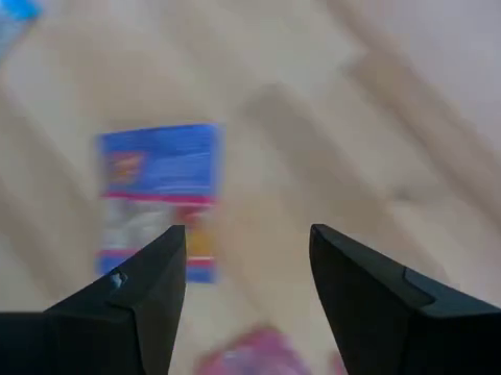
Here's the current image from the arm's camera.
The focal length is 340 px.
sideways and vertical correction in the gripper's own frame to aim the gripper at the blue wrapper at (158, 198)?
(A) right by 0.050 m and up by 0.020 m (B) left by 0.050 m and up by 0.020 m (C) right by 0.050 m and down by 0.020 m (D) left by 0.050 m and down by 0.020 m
(D)
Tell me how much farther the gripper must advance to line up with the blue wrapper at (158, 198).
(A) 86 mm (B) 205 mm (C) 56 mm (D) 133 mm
(A)
